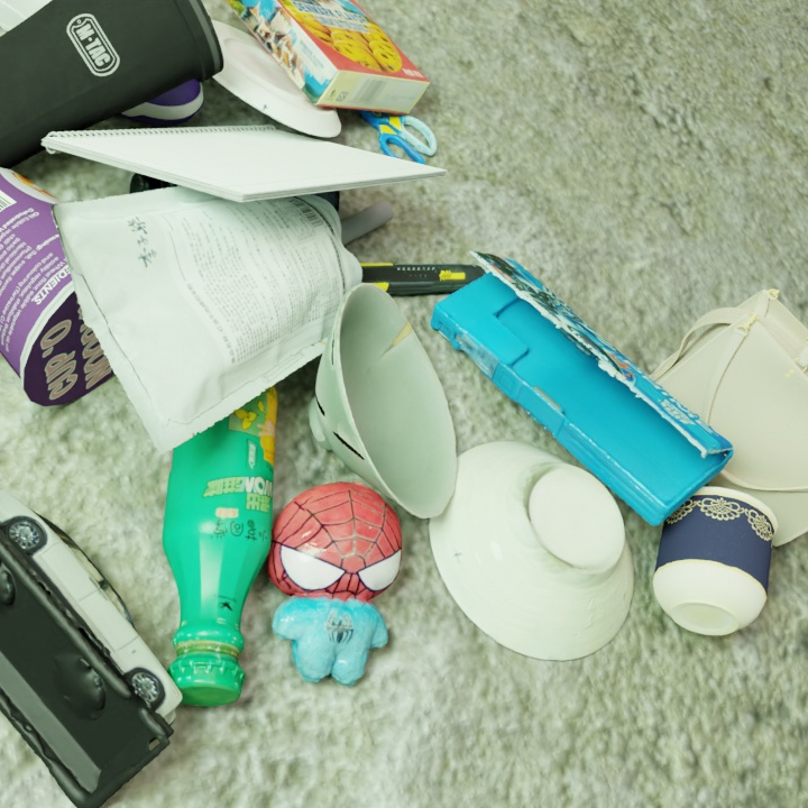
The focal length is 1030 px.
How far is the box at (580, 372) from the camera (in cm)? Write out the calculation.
Edge pixels: (462, 288), (699, 489)
True span ≈ 23.8 cm
Apparent span = √((699 − 462)² + (489 − 288)²) = 311 px
Distance from the camera = focal length × true span / apparent span = 1030 × 23.8 / 311 = 78.8 cm
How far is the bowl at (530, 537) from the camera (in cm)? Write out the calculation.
Edge pixels: (527, 444), (527, 656)
True span ≈ 15.6 cm
Apparent span = 656 − 444 = 212 px
Distance from the camera = focal length × true span / apparent span = 1030 × 15.6 / 212 = 75.8 cm
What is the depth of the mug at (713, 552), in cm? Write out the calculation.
Edge pixels: (713, 486), (713, 635)
True span ≈ 11.5 cm
Apparent span = 635 − 486 = 149 px
Distance from the camera = focal length × true span / apparent span = 1030 × 11.5 / 149 = 79.5 cm
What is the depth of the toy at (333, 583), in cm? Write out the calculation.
Edge pixels: (348, 482), (313, 682)
True span ≈ 13.2 cm
Apparent span = √((348 − 313)² + (682 − 482)²) = 203 px
Distance from the camera = focal length × true span / apparent span = 1030 × 13.2 / 203 = 67.0 cm
